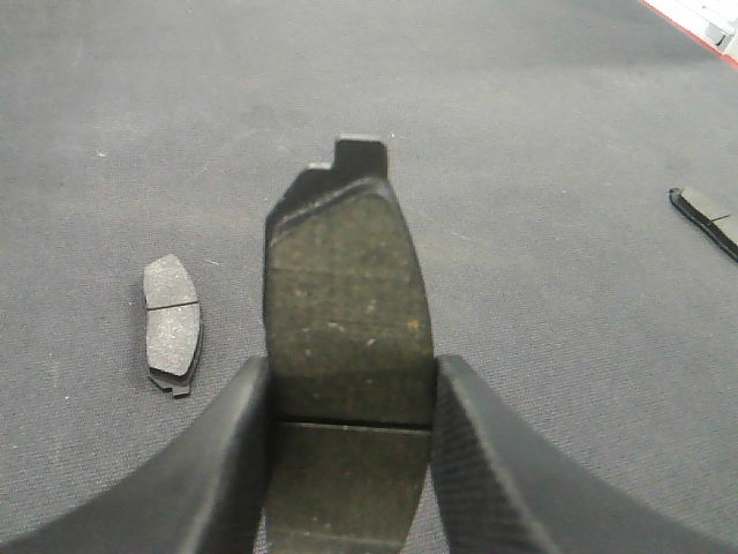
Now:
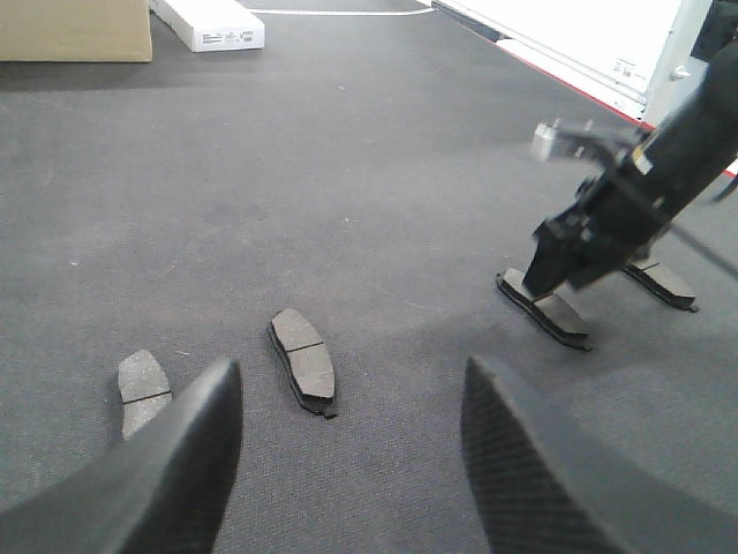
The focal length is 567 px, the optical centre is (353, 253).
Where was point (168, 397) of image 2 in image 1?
[196, 308]
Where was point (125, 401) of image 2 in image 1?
[149, 307]
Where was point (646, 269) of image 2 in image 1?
[716, 219]
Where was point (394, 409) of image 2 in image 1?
hidden
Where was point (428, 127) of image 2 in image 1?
[489, 38]
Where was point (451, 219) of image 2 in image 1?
[506, 145]
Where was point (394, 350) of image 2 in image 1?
[434, 282]
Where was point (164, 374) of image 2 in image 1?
[191, 283]
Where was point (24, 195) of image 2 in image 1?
[52, 75]
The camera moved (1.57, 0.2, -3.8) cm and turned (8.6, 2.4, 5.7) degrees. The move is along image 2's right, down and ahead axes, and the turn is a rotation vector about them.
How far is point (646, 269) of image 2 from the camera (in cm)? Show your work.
Match in image 1: (716, 219)
Lens distortion: small
Corrected for the turn = (716, 219) rotated by (-8.6, -2.4, -5.7) degrees = (682, 270)
Parallax in x = 682 - 646 = 36 px
Pixels from centre = 682 - 353 = 329 px
Depth = (focal length × move right - pixels from centre × move ahead) / parallax = (567 × 1.57 - 329 × (-3.8)) / 36 = (890.19 - (-1250.2)) / 36 = 2140.39 / 36 = 59.5 cm
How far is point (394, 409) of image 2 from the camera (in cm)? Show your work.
Match in image 1: hidden, so can't triangulate
Depth ≈ 43.3 cm
